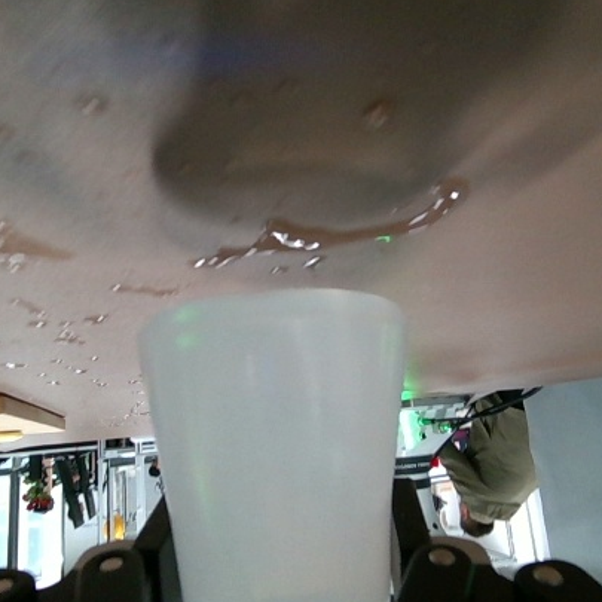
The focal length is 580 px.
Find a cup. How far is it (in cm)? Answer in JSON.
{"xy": [275, 387], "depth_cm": 11.6}
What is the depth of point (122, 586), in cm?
10.6
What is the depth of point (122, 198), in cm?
14.0
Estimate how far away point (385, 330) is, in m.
0.132
